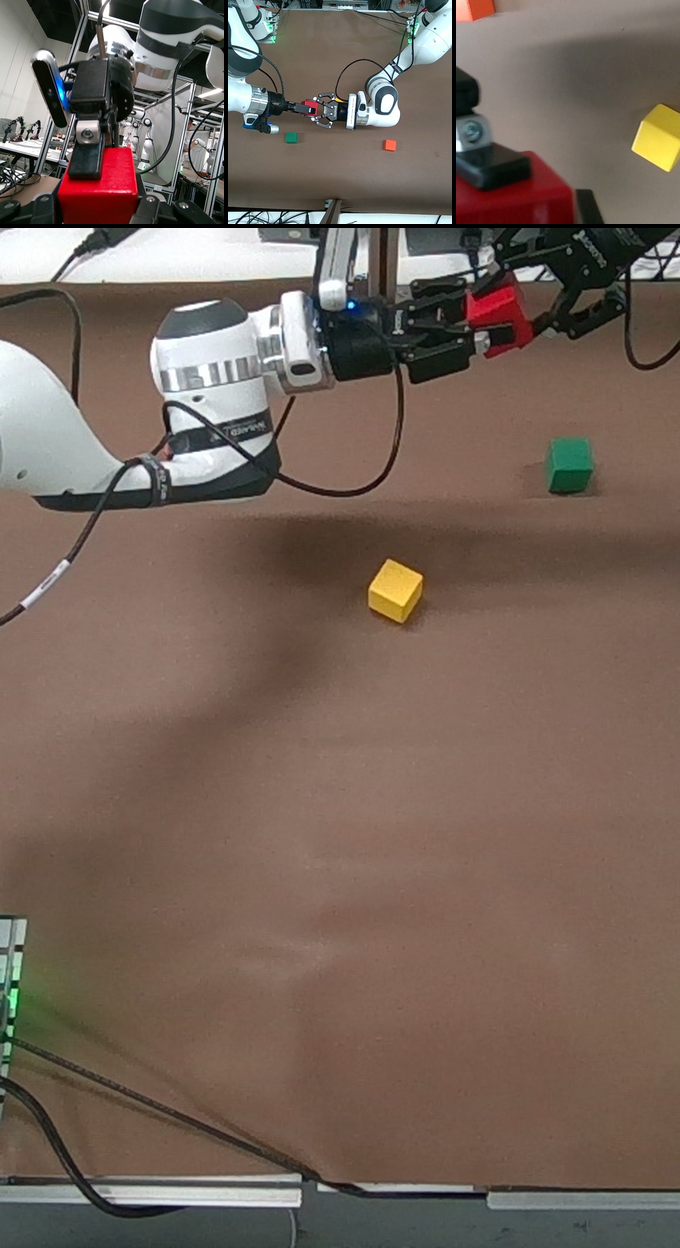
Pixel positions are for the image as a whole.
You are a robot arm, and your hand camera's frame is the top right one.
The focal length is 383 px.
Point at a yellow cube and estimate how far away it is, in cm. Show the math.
Position in the image: (663, 137)
Edges: (650, 162), (676, 110)
Apparent size = sqrt((676 - 650)^2 + (162 - 110)^2) = 58 px
Real size: about 6.8 cm
Depth = focal length * real size / apparent size = 383 * 6.8 / 58 = 44.9 cm
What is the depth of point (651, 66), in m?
0.46
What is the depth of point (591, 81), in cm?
53.1
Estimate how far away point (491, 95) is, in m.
0.70
